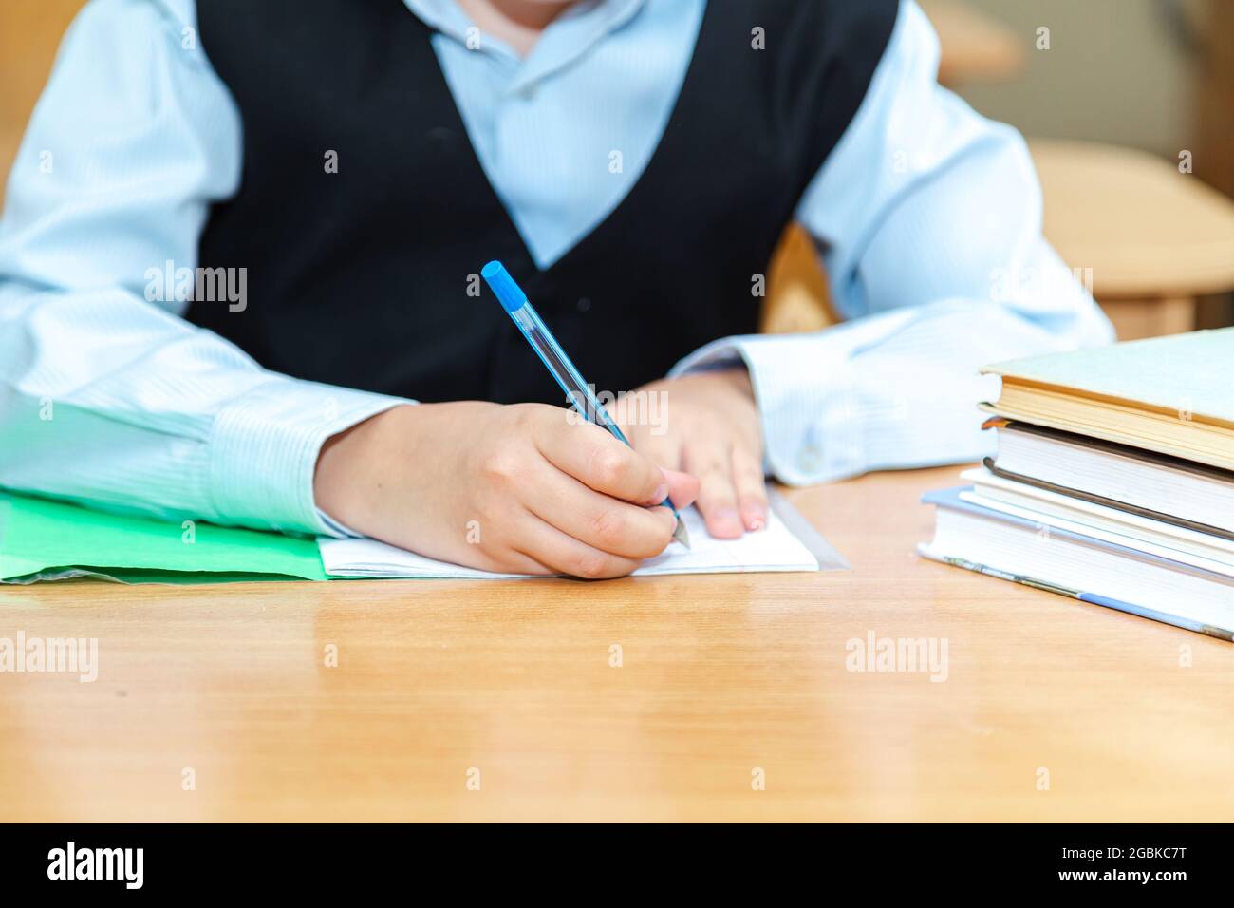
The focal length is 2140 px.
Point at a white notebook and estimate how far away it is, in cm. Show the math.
Pixel: (669, 562)
Endpoints: (325, 562), (839, 555)
Span in pixels = sqrt((839 - 325)**2 + (562 - 555)**2) = 514 px
Actual span ~ 19.1 cm
Depth = focal length * actual span / span in pixels = 2140 * 19.1 / 514 = 79.5 cm
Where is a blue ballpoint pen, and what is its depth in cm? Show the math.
Pixel: (559, 364)
Endpoints: (488, 264), (687, 546)
Span in pixels = sqrt((687 - 488)**2 + (546 - 264)**2) = 345 px
Actual span ~ 12.5 cm
Depth = focal length * actual span / span in pixels = 2140 * 12.5 / 345 = 77.5 cm
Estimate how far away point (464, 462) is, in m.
0.78
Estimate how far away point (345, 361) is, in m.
1.03
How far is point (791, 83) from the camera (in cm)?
103.9
